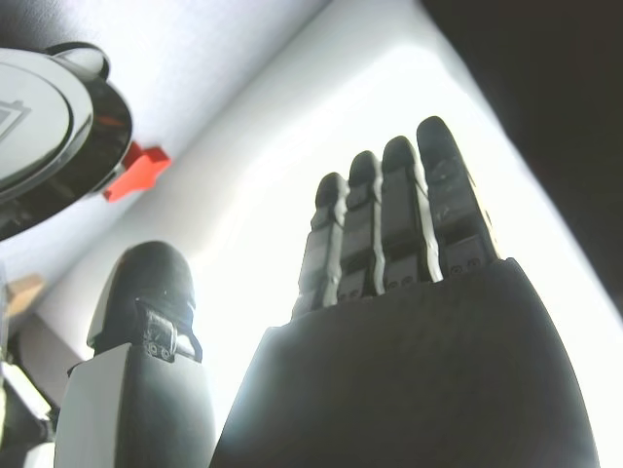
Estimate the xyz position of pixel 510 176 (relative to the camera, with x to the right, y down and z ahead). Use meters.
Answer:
(0.161, -0.065, 0.292)

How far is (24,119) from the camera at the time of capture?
15.3 cm

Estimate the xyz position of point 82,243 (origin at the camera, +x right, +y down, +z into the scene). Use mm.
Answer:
(-260, -6, 329)

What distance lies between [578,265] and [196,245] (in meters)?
0.392

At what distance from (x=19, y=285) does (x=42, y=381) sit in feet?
0.734

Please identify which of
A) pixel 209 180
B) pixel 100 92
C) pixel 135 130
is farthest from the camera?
pixel 209 180

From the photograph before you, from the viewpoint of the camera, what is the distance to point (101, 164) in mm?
206

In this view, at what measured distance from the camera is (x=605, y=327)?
326 mm

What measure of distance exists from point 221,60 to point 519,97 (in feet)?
0.851

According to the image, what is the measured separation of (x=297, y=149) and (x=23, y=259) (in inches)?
10.22

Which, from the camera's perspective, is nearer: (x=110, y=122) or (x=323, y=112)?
(x=110, y=122)

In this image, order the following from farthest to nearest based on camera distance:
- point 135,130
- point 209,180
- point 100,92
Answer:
1. point 209,180
2. point 135,130
3. point 100,92

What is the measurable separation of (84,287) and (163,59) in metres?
0.309

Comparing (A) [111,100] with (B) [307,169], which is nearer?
(A) [111,100]

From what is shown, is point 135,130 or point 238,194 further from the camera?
point 238,194

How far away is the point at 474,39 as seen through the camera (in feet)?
0.941

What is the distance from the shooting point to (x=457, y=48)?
0.924 ft

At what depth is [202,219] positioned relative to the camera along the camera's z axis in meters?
0.332

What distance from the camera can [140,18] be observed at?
15.3cm

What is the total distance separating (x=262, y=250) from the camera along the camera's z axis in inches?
13.27

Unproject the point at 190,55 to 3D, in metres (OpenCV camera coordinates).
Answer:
(-0.089, -0.121, 0.199)

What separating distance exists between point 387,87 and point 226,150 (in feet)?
0.511

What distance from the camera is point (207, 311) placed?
1.208 feet
